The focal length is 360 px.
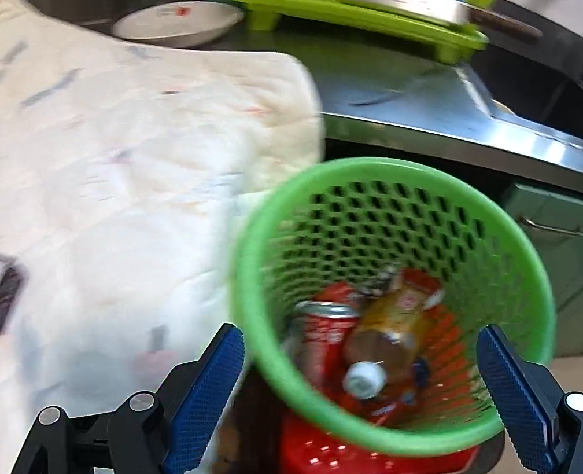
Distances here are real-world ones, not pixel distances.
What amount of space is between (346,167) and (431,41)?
0.972ft

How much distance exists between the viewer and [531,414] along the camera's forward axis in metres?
0.062

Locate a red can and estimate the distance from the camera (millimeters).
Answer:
(323, 333), 345 millimeters

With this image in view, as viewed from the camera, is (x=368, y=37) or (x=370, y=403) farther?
(x=368, y=37)

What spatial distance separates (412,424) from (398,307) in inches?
5.06

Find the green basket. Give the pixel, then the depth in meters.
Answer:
(523, 260), 0.283 meters

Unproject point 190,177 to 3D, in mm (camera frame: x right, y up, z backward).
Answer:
(-74, 42, -249)

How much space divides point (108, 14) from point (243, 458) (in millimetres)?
832

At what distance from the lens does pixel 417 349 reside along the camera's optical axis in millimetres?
311

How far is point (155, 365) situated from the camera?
0.166 metres

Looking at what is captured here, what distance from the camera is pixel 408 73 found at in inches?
16.88

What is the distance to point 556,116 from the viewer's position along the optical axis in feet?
2.245

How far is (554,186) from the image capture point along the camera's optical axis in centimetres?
37.8

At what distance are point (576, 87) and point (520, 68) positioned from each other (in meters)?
0.160

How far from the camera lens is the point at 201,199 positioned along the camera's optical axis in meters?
0.238

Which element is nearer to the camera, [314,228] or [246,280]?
[246,280]

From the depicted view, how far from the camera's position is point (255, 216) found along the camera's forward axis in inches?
11.06

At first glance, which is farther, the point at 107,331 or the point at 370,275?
the point at 370,275

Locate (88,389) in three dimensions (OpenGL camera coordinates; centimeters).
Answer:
(-10.9, -7.6, -15.1)
